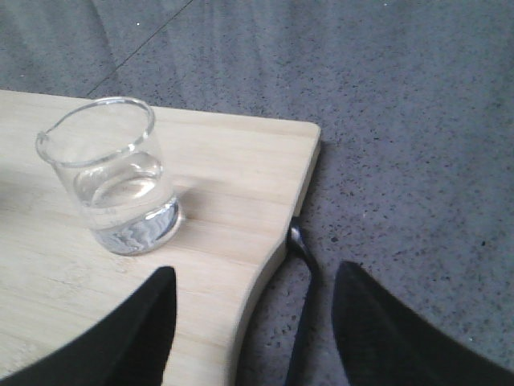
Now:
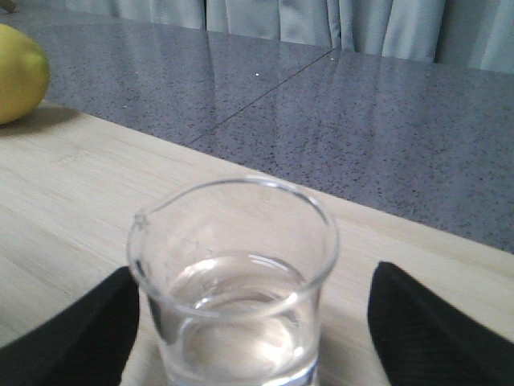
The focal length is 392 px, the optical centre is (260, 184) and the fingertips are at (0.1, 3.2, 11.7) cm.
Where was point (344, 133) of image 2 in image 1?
[214, 63]
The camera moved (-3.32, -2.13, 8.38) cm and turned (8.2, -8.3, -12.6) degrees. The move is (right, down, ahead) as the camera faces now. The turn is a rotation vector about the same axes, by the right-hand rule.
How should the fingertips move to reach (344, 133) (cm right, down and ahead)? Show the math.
In image 1: (214, 63)
Lens distortion: small
Without the rotation = (214, 63) rotated by (-8.2, 8.3, 12.6) degrees = (292, 121)
Parallax in x = 292 - 344 = -52 px
Pixels from centre = 292 - 260 = 32 px
Depth = (focal length * move right - pixels from centre * move ahead) / parallax = (392 * (-3.32) - 32 * 8.38) / (-52) = (-1301.44 - 268.16) / (-52) = -1569.6 / (-52) = 30.2 cm
Right of the camera = (x - centre x) * depth / focal length = (344 - 260) * 30.2 / 392 = 6.5 cm
Down from the camera = (y - centre y) * depth / focal length = (133 - 184) * 30.2 / 392 = -3.9 cm
From the fingertips = (right, down, depth) - fingertips = (6.5, -3.9, 30.2) - (0.1, 3.2, 11.7) = (6.4, -7.1, 18.5) cm
If I closed now, would that point be between the fingertips? no
